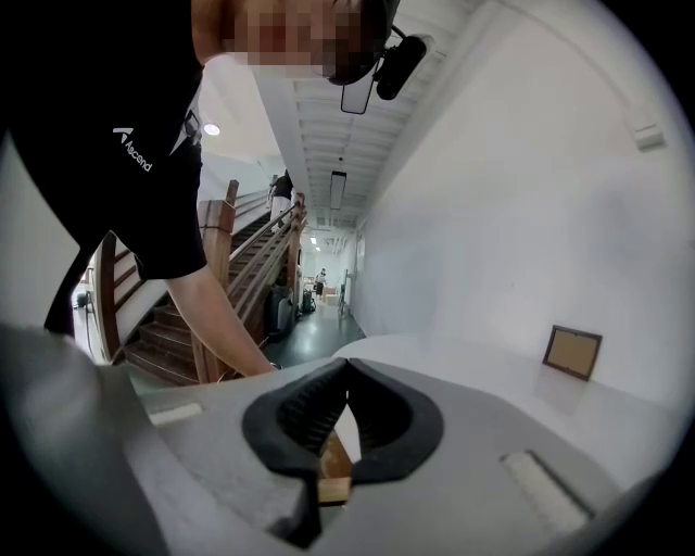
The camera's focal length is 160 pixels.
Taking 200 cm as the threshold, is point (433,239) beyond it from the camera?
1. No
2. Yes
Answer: 1. No
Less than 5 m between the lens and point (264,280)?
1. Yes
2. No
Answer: 1. Yes
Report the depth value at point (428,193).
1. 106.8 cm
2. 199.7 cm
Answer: 1. 106.8 cm
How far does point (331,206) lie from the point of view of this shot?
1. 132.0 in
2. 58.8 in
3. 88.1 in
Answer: 1. 132.0 in
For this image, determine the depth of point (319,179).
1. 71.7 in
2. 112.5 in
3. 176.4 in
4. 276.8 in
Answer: 2. 112.5 in
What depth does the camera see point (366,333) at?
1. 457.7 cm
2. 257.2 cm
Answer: 2. 257.2 cm
